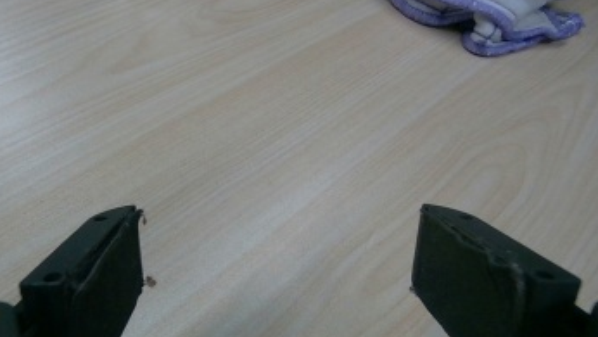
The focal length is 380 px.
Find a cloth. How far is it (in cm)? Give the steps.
Position in the image: (508, 21)
Endpoints: (420, 24), (583, 24)
Size in the image = 583 - 420 = 163 px
Real size ≈ 11.0 cm
Depth = focal length * real size / size in the image = 380 * 11.0 / 163 = 25.6 cm
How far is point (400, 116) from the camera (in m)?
0.207
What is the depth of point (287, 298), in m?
0.143
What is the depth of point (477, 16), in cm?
24.2
